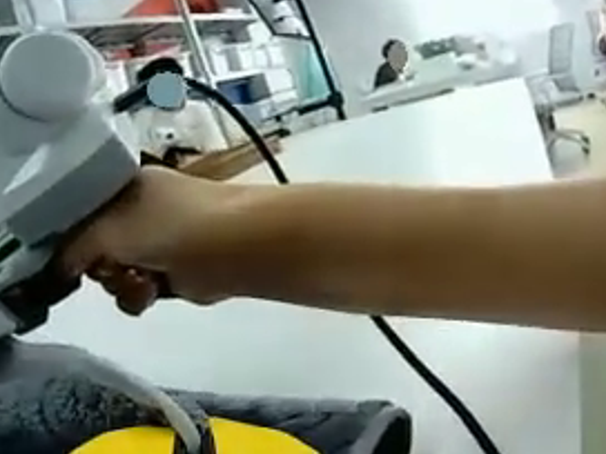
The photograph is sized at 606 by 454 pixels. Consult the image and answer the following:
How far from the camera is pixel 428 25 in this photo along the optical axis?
4.96 metres

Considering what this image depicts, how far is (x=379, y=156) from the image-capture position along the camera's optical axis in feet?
2.57

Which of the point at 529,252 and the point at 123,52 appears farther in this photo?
the point at 123,52

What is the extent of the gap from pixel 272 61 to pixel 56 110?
190.53 inches

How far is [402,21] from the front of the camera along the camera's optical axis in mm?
5053

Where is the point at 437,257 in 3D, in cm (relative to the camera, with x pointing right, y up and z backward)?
(5.2, -1.1, -17.8)

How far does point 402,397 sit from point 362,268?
72 mm

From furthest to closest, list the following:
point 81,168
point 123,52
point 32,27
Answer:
1. point 123,52
2. point 32,27
3. point 81,168

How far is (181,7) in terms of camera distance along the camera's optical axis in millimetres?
3330

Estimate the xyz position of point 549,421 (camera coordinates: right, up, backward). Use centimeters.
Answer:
(10.1, -7.4, -15.7)

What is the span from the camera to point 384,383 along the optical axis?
0.22 meters

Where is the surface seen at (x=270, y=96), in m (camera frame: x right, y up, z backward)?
(-0.297, 1.307, -4.666)

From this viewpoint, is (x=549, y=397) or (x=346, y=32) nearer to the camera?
(x=549, y=397)

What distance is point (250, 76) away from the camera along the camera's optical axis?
4.38m

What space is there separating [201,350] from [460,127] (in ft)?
2.23

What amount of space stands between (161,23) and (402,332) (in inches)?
141.71

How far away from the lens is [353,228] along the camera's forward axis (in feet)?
0.60

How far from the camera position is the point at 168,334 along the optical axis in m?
0.34

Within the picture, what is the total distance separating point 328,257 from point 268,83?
4709 mm

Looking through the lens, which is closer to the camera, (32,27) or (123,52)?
(32,27)

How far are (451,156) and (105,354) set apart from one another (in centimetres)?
49.3

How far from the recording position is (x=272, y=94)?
4.71 m

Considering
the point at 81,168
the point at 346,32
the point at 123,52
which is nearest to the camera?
the point at 81,168
